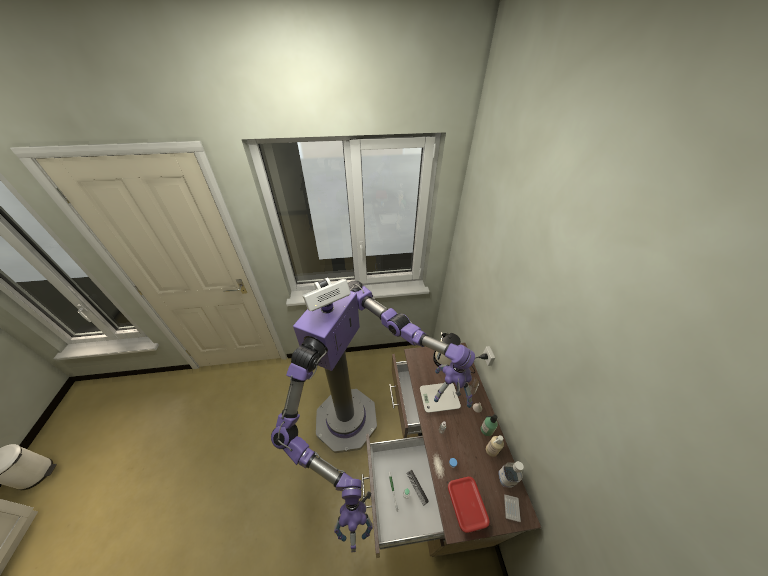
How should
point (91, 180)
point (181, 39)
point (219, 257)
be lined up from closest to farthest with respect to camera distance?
1. point (181, 39)
2. point (91, 180)
3. point (219, 257)

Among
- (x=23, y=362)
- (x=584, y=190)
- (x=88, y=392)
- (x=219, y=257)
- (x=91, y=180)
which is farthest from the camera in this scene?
(x=88, y=392)

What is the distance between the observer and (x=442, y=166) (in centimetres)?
180.7

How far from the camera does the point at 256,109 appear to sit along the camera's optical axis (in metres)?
1.479

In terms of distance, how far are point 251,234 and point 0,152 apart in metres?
1.200

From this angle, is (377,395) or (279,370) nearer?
(377,395)

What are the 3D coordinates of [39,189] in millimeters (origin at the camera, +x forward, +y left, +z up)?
(1598, 1908, 545)

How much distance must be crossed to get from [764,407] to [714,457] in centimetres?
17.3

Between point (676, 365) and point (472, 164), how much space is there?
1.412 meters

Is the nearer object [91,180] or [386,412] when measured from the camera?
[91,180]

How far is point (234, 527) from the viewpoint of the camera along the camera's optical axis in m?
1.960

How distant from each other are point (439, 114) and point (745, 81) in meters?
1.261

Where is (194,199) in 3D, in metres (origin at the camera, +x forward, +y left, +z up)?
(1.749, 1.149, 0.536)

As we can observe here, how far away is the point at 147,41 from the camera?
1.260m

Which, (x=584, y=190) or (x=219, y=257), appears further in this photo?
(x=219, y=257)

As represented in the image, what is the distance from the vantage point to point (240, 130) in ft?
5.029

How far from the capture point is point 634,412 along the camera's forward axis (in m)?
0.833

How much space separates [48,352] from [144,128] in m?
2.335

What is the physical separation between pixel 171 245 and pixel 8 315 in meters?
1.461

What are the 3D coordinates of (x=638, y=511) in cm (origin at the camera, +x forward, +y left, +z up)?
(84.8, -74.7, -65.6)

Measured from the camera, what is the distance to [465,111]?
161.2cm

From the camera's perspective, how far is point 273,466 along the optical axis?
2227 mm

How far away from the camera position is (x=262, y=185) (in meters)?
1.825
